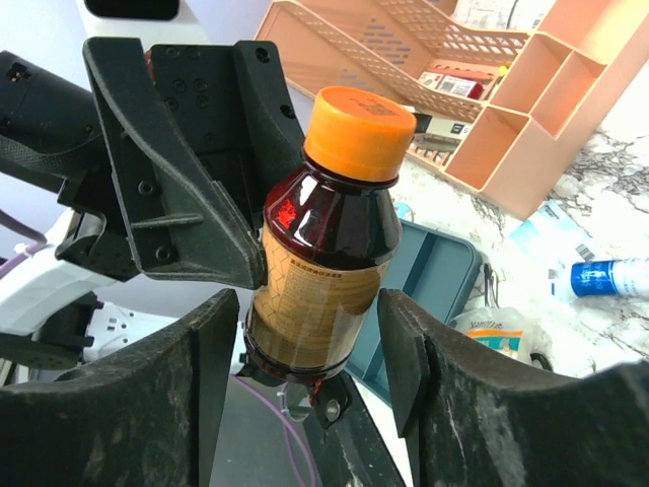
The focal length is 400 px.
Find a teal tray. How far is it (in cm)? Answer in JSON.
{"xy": [433, 268], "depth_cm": 50.7}
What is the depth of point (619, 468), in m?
0.036
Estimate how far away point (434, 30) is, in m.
0.546
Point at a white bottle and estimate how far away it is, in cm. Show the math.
Position in the image: (606, 278)
Opposite edges: (599, 262), (601, 295)
Size in the image = √((601 − 599)² + (295 − 262)²) = 33 px
True size ≈ 2.7 cm
Distance = focal length × true size / size in the image = 400 × 2.7 / 33 = 32.7 cm
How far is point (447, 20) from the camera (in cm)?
48.8
